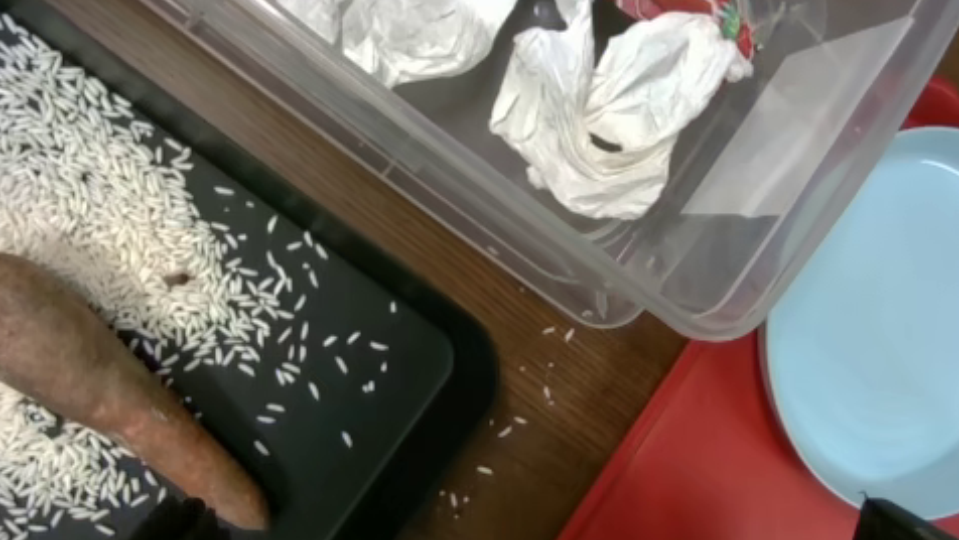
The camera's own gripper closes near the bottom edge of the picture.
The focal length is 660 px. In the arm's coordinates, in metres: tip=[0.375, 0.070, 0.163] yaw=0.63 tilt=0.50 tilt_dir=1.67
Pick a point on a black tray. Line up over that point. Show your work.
Black tray: pixel (379, 401)
Where the gripper would land: (419, 373)
Error right in the picture ≈ -0.015 m
Error up in the picture ≈ -0.011 m
Picture right, in the arm's axes = (cos(yaw), sin(yaw)) = (cos(0.63), sin(0.63)) = (0.808, 0.589)
Picture up, in the arm's axes = (-sin(yaw), cos(yaw)) = (-0.589, 0.808)
Move = error right × picture right + error up × picture up = -0.015 × (0.808, 0.589) + (-0.011) × (-0.589, 0.808) = (-0.006, -0.018) m
New position = tip + move = (0.375, 0.070) + (-0.006, -0.018) = (0.369, 0.052) m
Length of the move = √((-0.006)² + (-0.018)²) = 0.019 m
Lined up already (within 0.02 m)? 0.019 < 0.02, so yes
